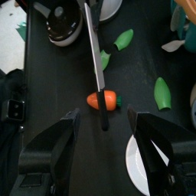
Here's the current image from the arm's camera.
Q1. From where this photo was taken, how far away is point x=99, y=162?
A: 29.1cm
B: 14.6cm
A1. A

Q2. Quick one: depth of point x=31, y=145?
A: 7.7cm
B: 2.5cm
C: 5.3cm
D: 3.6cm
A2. A

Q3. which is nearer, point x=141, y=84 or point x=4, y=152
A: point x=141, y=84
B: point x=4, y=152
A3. A

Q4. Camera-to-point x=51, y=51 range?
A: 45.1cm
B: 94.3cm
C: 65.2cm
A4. A

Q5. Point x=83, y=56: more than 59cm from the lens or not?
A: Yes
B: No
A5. B

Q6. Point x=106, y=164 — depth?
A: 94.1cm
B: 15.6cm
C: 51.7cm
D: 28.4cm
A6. D

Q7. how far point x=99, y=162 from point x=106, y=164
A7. 1.8cm

